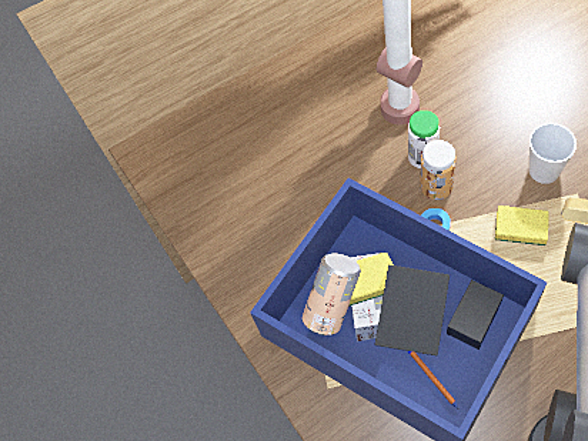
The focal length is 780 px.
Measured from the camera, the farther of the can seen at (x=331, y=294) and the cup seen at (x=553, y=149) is the cup.
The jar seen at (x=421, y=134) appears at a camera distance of 144 cm.
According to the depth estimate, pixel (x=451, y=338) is 138 cm from the camera.
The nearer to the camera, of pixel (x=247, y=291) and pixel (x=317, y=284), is pixel (x=317, y=284).
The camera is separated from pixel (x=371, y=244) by 148 cm.
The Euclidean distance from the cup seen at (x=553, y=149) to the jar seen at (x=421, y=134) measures 28 cm.
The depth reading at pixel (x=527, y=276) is 129 cm.
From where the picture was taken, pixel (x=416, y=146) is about 148 cm away.
